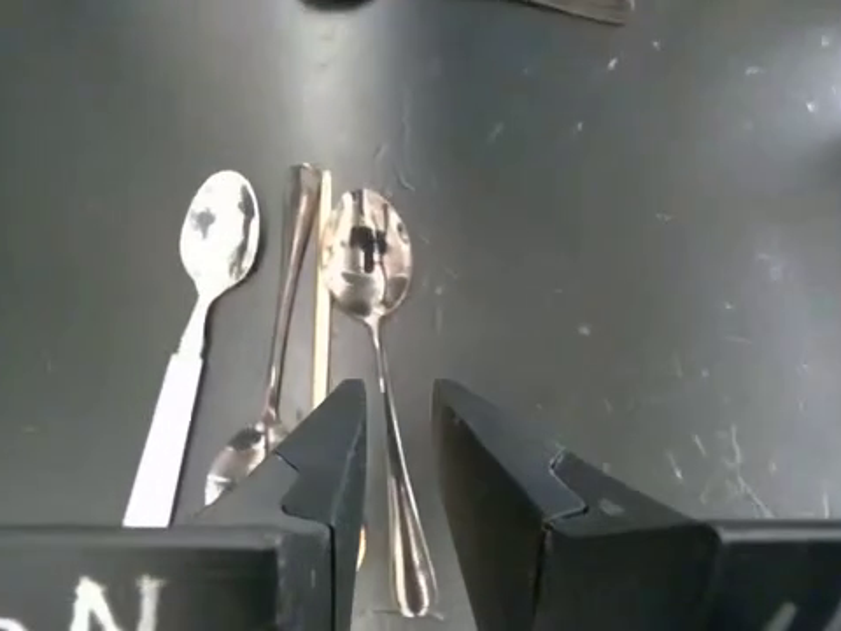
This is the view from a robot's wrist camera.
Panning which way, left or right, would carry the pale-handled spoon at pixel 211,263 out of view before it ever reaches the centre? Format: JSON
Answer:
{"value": "right"}
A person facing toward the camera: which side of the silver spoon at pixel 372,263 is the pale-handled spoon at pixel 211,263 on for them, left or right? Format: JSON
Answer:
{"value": "right"}
